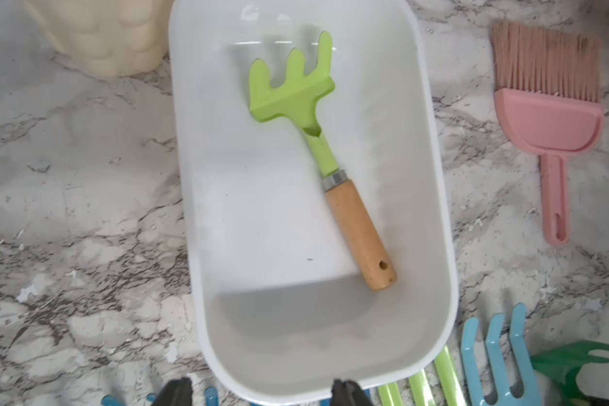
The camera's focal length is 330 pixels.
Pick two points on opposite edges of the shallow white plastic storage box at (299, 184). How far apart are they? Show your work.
Real size ~ 16.0 cm
Opposite edges: (183, 196), (442, 171)
Apparent size = sqrt((442 - 183)**2 + (196 - 171)**2) = 260 px
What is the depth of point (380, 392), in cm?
25.1
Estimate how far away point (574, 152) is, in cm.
31.3
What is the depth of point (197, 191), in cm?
24.0
